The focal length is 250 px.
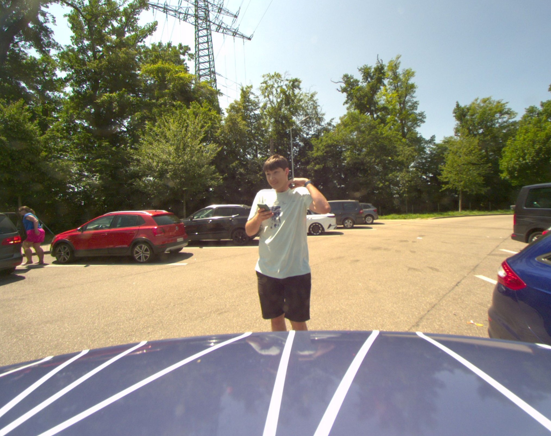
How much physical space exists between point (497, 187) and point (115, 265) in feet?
150

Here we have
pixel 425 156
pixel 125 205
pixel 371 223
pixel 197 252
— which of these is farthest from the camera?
pixel 425 156

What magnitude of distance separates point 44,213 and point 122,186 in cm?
769

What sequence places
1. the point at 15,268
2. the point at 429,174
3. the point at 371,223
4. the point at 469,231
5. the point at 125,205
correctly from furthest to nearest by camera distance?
the point at 429,174
the point at 125,205
the point at 371,223
the point at 469,231
the point at 15,268

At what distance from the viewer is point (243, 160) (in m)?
24.8

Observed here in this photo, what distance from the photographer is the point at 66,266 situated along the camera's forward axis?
762 cm

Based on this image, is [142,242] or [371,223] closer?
[142,242]

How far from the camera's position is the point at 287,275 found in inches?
76.7

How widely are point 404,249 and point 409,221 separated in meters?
12.3

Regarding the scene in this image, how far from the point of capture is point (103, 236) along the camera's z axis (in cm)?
740

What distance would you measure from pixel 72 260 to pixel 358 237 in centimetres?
1052

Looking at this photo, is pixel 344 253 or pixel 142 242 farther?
pixel 344 253

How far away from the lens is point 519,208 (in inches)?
257

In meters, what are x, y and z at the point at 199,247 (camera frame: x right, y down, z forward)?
(-3.05, 1.18, 10.49)

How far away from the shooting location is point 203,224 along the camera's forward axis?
9.90 metres

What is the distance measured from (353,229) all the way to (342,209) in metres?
1.39

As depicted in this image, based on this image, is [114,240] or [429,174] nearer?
[114,240]

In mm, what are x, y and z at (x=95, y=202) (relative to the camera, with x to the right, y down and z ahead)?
(-14366, -1284, 21068)

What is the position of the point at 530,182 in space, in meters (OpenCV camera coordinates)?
(27.35, -3.82, 24.28)

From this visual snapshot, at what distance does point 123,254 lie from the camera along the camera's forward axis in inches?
284

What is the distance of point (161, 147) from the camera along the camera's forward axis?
1664cm

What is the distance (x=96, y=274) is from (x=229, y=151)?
19.0 m

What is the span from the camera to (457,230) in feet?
42.1
